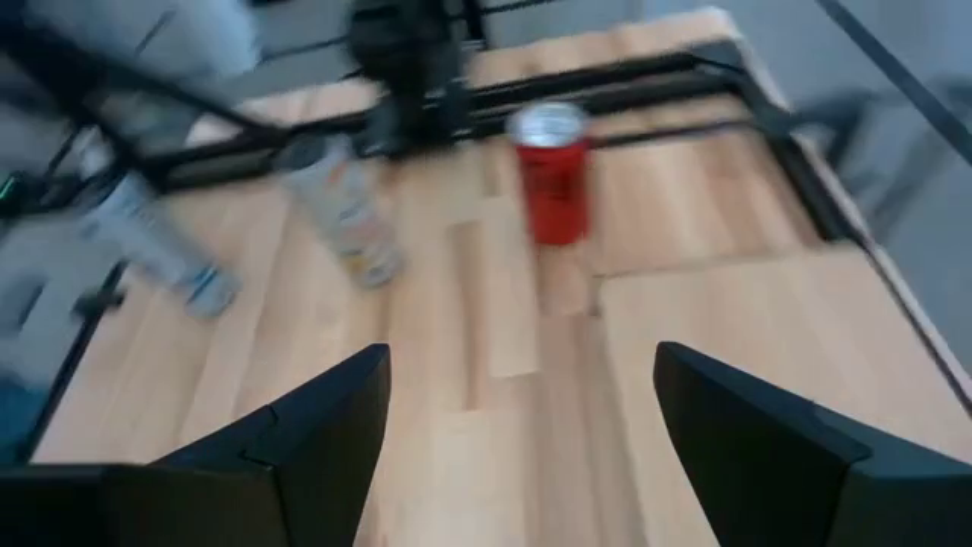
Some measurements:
Measure longest side of the silver can at (328, 183). Reply in plain English.
I'd guess 15.0 centimeters.
How far should the jaws open to grab the silver can at (328, 183)? Reply in plain English.
It's about 5.9 centimeters across.
